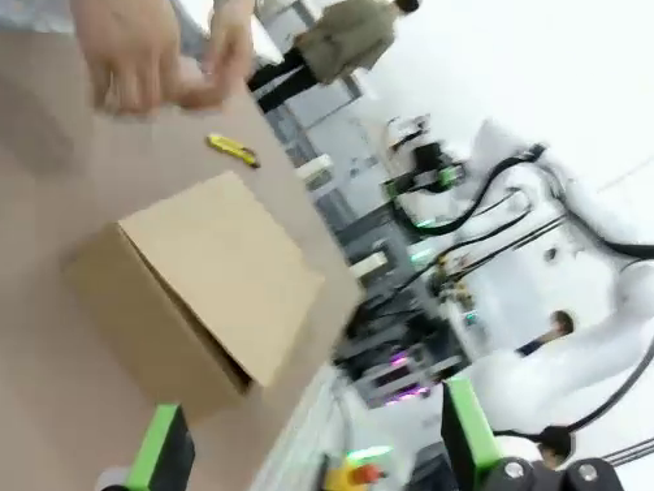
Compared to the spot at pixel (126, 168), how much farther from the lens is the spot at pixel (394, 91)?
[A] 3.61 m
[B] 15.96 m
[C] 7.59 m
A
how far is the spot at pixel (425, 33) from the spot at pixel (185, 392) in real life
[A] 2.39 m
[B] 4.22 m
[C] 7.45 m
B
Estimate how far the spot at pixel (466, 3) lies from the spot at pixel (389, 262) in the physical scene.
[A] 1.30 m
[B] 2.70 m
B
